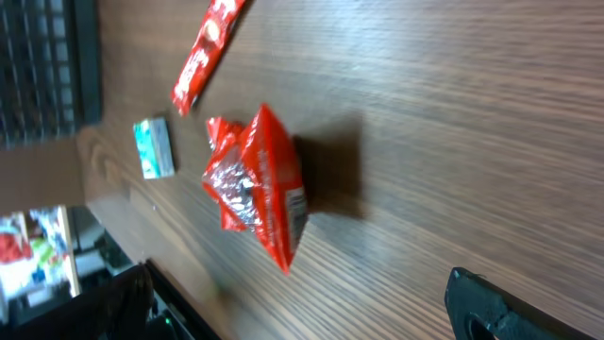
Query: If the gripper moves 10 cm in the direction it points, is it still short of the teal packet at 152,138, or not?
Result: Yes.
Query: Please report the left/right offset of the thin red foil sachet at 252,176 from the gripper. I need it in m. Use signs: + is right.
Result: -0.030
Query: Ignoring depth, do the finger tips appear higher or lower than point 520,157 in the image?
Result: Lower.
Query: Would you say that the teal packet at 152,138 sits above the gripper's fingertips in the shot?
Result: Yes.
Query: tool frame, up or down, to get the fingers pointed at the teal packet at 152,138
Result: down
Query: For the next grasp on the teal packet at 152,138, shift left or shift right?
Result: left
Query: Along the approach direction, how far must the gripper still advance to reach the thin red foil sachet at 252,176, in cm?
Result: 10.3
